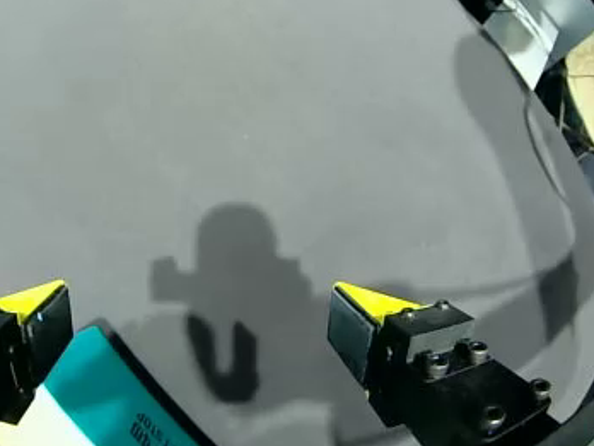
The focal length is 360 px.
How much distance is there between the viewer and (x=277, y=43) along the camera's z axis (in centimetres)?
35.2

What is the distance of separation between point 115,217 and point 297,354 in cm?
20.9

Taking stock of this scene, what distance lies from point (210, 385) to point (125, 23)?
0.382 m

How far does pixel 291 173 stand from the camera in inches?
13.37

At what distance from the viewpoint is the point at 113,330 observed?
285 millimetres

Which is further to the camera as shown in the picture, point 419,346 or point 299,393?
point 299,393

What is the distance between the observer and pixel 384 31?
0.388 m

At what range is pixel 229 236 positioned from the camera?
319 millimetres

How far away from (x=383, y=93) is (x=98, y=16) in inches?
13.14

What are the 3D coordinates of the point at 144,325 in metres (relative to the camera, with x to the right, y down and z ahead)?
(-0.130, 0.096, 0.293)

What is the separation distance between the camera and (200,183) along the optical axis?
0.318 metres

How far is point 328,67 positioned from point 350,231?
17.4 centimetres

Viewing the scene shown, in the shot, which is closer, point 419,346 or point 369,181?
point 419,346

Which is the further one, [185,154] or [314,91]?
[314,91]

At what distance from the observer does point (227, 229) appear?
32.0 centimetres

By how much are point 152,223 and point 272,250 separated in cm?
11.0

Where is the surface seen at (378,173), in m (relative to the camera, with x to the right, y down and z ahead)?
(0.084, -0.048, 0.361)

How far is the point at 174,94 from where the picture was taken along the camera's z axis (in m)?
0.320

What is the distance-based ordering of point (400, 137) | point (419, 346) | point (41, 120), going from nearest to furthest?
point (419, 346) → point (41, 120) → point (400, 137)

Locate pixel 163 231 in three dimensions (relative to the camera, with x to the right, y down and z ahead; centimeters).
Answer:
(-11.8, 1.0, 30.5)

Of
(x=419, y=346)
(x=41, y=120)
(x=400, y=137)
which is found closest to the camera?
(x=419, y=346)

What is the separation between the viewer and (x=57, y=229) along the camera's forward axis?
0.280 metres

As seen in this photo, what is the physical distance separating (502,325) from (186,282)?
37.0cm
